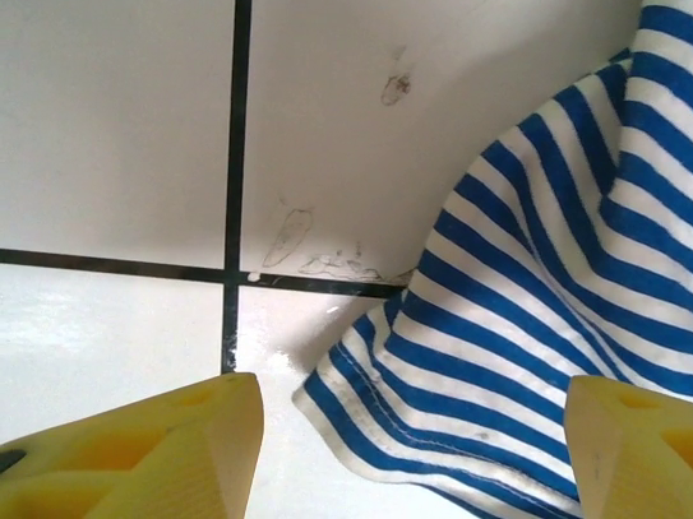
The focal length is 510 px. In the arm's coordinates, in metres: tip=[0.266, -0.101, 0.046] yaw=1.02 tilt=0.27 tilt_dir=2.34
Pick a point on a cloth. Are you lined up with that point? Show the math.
Cloth: pixel (628, 239)
Spot straight below the gripper: (402, 321)
Error right in the picture ≈ 0.053 m
Error up in the picture ≈ 0.023 m
Picture right, in the arm's axes = (cos(yaw), sin(yaw)) = (cos(1.02), sin(1.02)) = (0.523, 0.852)
Picture up, in the arm's axes = (-sin(yaw), cos(yaw)) = (-0.852, 0.523)
Move = error right * picture right + error up * picture up = 0.053 * (0.523, 0.852) + 0.023 * (-0.852, 0.523) = (0.008, 0.057) m
New position = tip + move = (0.266, -0.101) + (0.008, 0.057) = (0.274, -0.044) m
Length of the move = sqrt(0.008^2 + 0.057^2) = 0.058 m
Lined up (within 0.02 m)? 0.058 >= 0.02, so no
